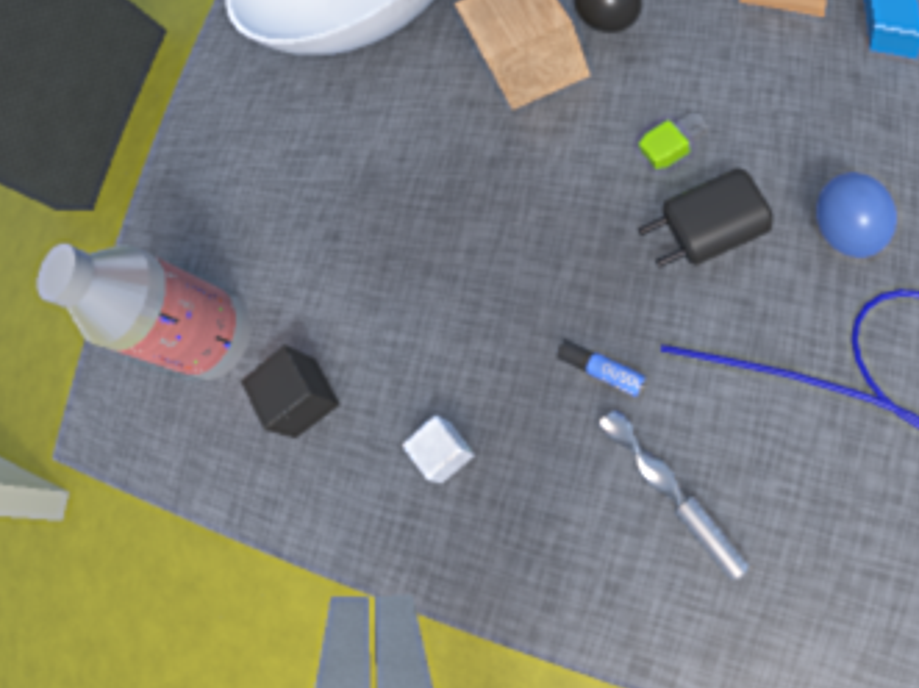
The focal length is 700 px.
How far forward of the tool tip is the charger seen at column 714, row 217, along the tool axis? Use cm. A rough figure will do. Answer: The charger seen at column 714, row 217: 20 cm.
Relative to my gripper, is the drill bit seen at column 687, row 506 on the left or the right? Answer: I'd say right.
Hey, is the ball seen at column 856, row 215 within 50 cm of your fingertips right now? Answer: Yes.
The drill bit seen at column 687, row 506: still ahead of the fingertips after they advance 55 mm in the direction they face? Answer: Yes.
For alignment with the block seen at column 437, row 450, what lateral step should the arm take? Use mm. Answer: 34 mm right, roughly.
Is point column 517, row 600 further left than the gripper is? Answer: No.
